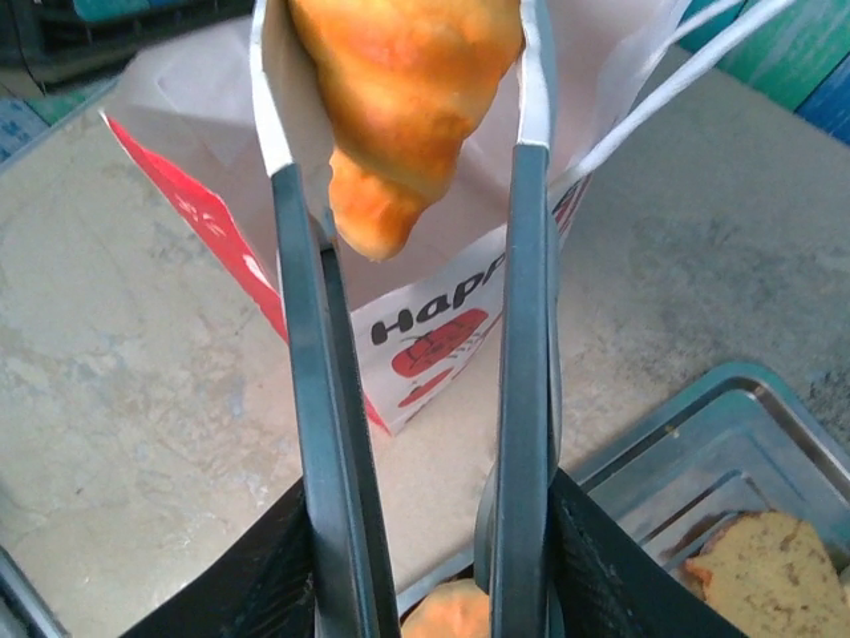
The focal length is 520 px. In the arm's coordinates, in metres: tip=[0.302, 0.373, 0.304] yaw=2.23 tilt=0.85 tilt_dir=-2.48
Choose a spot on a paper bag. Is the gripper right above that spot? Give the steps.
Paper bag: pixel (169, 136)
Going straight down, the gripper lands at: (435, 509)
Offset right in the picture ≈ -0.093 m
Offset up in the picture ≈ 0.120 m
Picture right, in the arm's axes = (cos(yaw), sin(yaw)) = (cos(2.23), sin(2.23)) = (-0.612, 0.790)
Picture up, in the arm's axes = (-sin(yaw), cos(yaw)) = (-0.790, -0.612)
Move = offset right × picture right + offset up × picture up = -0.093 × (-0.612, 0.790) + 0.120 × (-0.790, -0.612) = (-0.038, -0.147) m
New position = tip + move = (0.302, 0.373) + (-0.038, -0.147) = (0.264, 0.226) m
Distance to move = √((-0.038)² + (-0.147)²) = 0.152 m
Lined up (within 0.02 m)? 0.152 ≥ 0.02, so no
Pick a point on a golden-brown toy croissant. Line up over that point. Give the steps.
Golden-brown toy croissant: pixel (412, 69)
Going straight down, the gripper lands at: (435, 509)
Offset right in the picture ≈ -0.006 m
Offset up in the picture ≈ 0.103 m
Picture right, in the arm's axes = (cos(yaw), sin(yaw)) = (cos(2.23), sin(2.23)) = (-0.612, 0.790)
Picture up, in the arm's axes = (-sin(yaw), cos(yaw)) = (-0.790, -0.612)
Move = offset right × picture right + offset up × picture up = -0.006 × (-0.612, 0.790) + 0.103 × (-0.790, -0.612) = (-0.078, -0.068) m
New position = tip + move = (0.302, 0.373) + (-0.078, -0.068) = (0.224, 0.305) m
Distance to move = √((-0.078)² + (-0.068)²) = 0.103 m
Lined up already (within 0.02 m)? 0.103 ≥ 0.02, so no
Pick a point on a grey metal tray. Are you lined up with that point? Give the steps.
Grey metal tray: pixel (733, 445)
Going straight down, the gripper lands at: (435, 509)
Offset right in the picture ≈ 0.218 m
Offset up in the picture ≈ 0.043 m
Picture right, in the arm's axes = (cos(yaw), sin(yaw)) = (cos(2.23), sin(2.23)) = (-0.612, 0.790)
Picture up, in the arm's axes = (-sin(yaw), cos(yaw)) = (-0.790, -0.612)
Move = offset right × picture right + offset up × picture up = 0.218 × (-0.612, 0.790) + 0.043 × (-0.790, -0.612) = (-0.167, 0.146) m
New position = tip + move = (0.302, 0.373) + (-0.167, 0.146) = (0.135, 0.519) m
Distance to move = √((-0.167)² + 0.146²) = 0.222 m
Lined up (within 0.02 m)? 0.222 ≥ 0.02, so no
